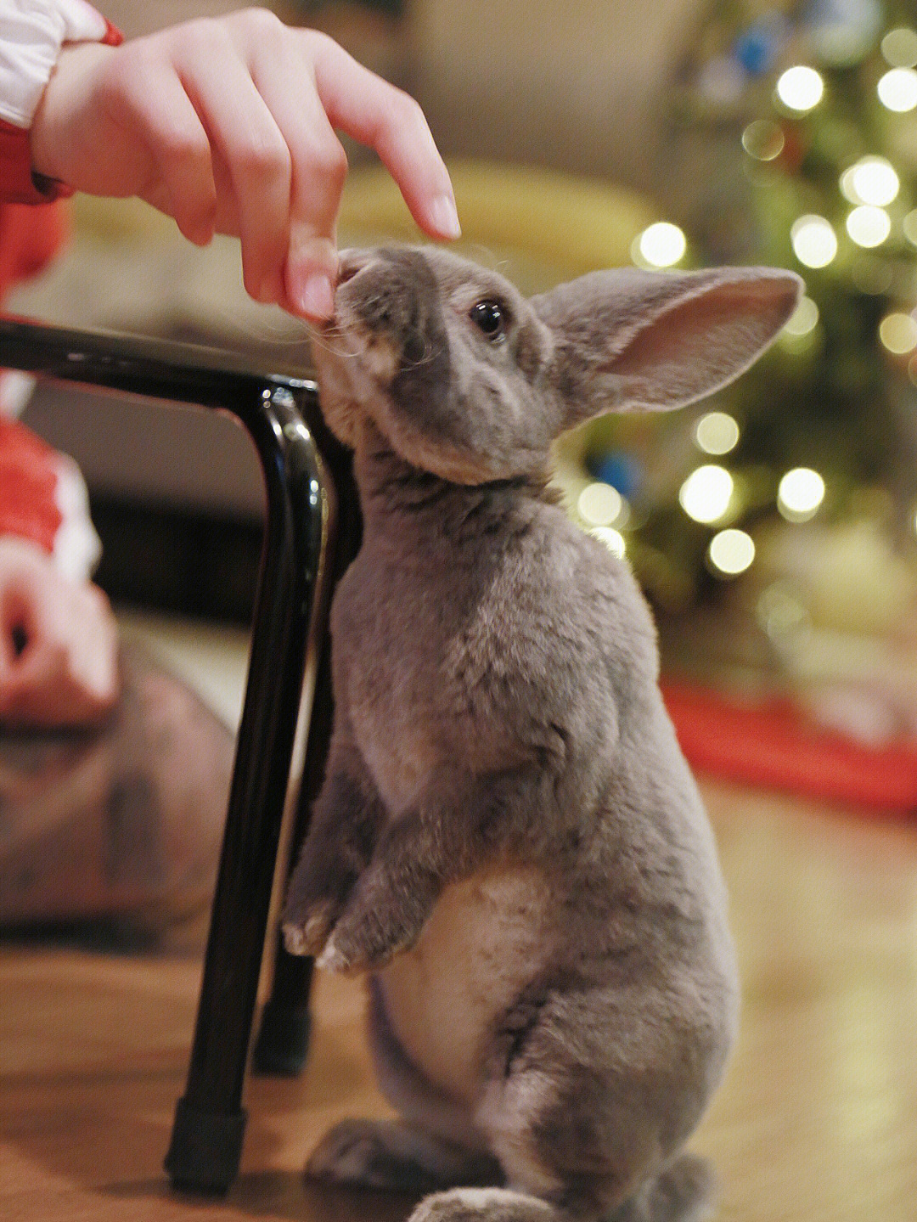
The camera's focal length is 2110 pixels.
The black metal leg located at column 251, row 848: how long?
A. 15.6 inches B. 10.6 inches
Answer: B.
